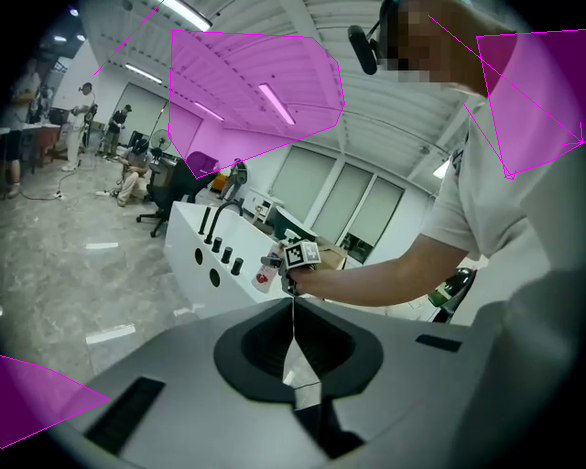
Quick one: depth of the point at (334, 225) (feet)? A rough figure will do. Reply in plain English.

The depth is 11 feet.

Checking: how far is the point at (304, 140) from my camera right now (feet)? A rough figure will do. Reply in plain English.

Estimated at 11 feet.

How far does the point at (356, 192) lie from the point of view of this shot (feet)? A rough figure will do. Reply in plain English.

It's roughly 10 feet from the lens.

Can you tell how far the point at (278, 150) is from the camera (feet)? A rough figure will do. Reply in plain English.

Close to 13 feet.

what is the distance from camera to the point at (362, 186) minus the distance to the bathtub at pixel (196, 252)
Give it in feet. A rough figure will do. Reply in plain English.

7 feet, approximately.

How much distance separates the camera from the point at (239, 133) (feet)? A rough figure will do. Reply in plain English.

I'd say 15 feet.

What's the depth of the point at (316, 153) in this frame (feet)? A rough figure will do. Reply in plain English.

Approximately 11 feet.

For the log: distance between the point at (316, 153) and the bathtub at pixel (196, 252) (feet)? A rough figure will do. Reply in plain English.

Close to 12 feet.

